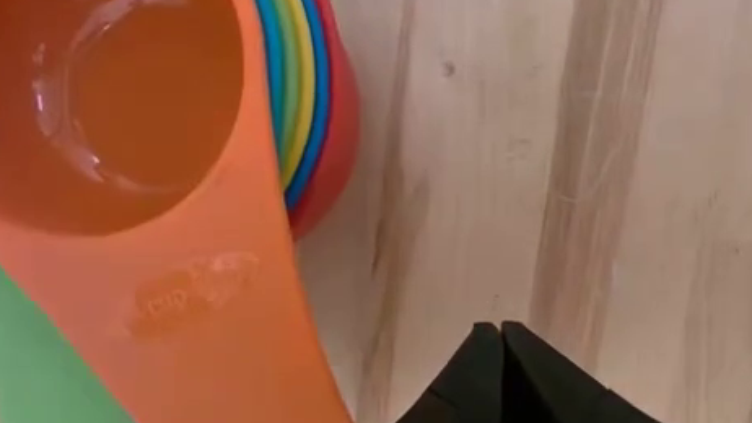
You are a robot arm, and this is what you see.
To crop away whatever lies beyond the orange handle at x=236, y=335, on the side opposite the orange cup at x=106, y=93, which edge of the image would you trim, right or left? Right
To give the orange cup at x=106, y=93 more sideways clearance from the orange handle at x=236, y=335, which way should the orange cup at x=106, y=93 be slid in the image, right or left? Left
